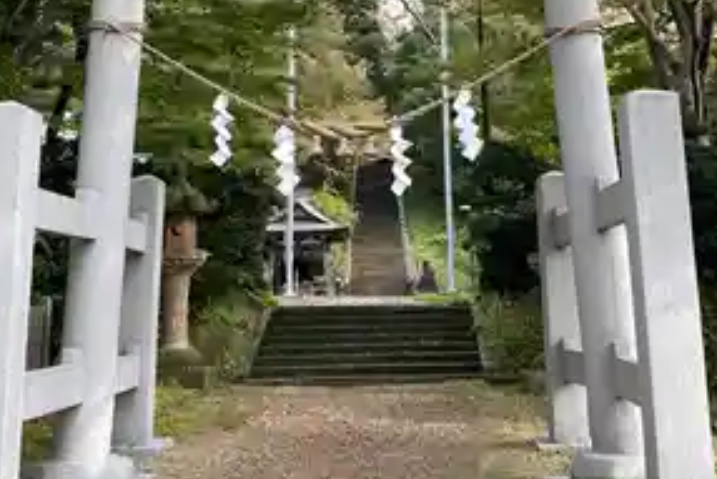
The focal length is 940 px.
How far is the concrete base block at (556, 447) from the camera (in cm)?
707.8
